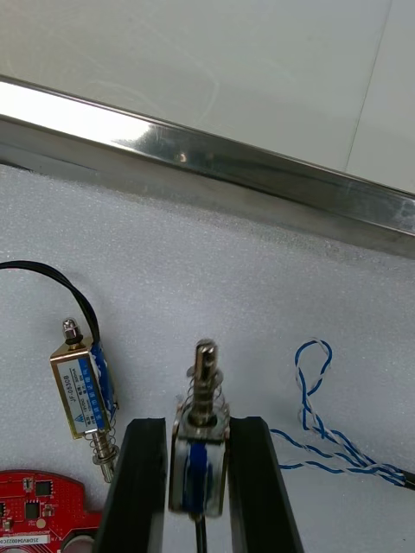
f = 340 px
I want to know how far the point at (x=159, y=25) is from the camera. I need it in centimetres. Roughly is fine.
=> 12 centimetres
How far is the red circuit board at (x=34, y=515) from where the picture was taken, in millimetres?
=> 128 millimetres
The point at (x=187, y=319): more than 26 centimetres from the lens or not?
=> Nope
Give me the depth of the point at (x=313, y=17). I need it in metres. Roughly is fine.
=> 0.12 metres
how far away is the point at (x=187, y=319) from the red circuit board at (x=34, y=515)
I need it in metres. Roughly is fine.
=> 0.09 metres
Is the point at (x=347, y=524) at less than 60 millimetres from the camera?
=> Nope
